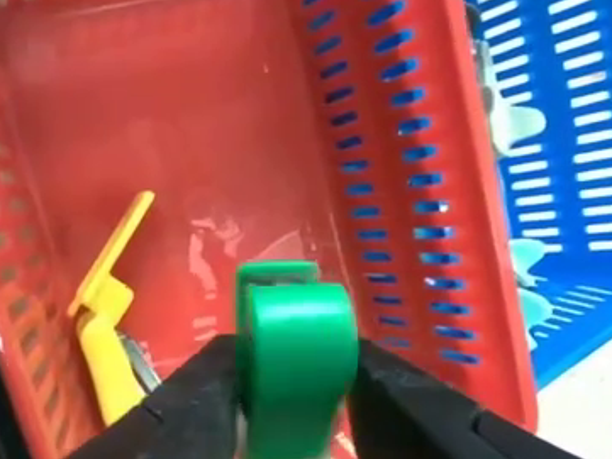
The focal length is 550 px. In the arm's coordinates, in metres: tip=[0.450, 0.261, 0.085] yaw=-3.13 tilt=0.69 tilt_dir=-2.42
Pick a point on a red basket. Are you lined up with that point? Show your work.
Red basket: pixel (170, 149)
Going straight down, the gripper lands at: (166, 349)
Gap right in the image: about -0.001 m
Gap up in the image: about 0.058 m
Image right, in the arm's axes = (cos(yaw), sin(yaw)) = (cos(-3.13), sin(-3.13)) = (-1.000, -0.012)
Image up, in the arm's axes = (-sin(yaw), cos(yaw)) = (0.012, -1.000)
Move = gap right * image right + gap up * image up = -0.001 * (-1.000, -0.012) + 0.058 * (0.012, -1.000) = (0.002, -0.058) m
Goal = tip + move = (0.450, 0.261) + (0.002, -0.058) = (0.452, 0.203) m
Length of the move = sqrt(0.002^2 + (-0.058)^2) = 0.058 m
Lined up (within 0.02 m)? 0.058 >= 0.02, so no
